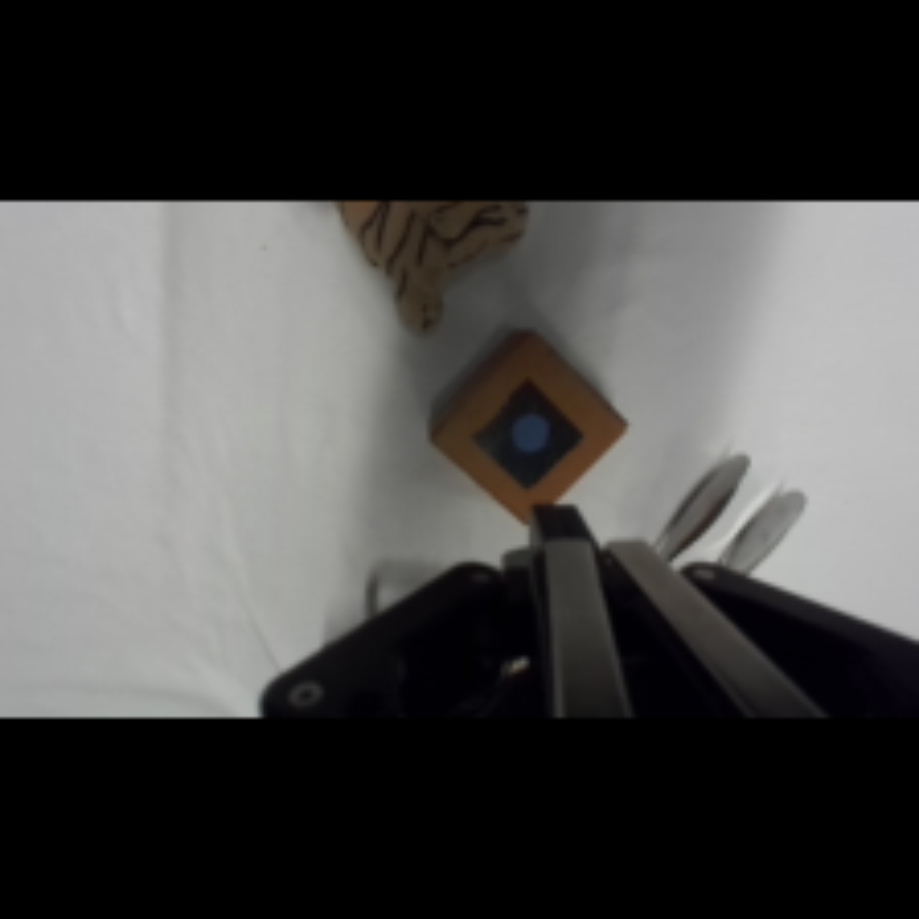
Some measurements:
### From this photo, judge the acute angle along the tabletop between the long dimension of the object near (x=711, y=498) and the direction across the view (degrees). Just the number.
57

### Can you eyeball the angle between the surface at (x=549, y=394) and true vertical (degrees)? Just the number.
89

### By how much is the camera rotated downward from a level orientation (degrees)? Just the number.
75

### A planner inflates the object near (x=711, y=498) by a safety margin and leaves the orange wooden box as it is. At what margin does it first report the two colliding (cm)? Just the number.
10

